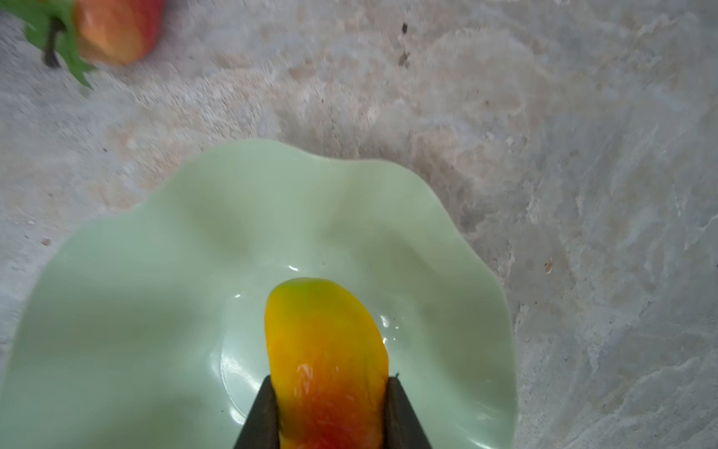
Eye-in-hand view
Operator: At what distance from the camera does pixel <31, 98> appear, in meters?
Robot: around 0.148 m
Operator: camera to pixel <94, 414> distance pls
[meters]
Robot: around 0.127 m
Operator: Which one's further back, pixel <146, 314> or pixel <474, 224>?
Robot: pixel <474, 224>
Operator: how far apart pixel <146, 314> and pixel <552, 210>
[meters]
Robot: around 0.269 m
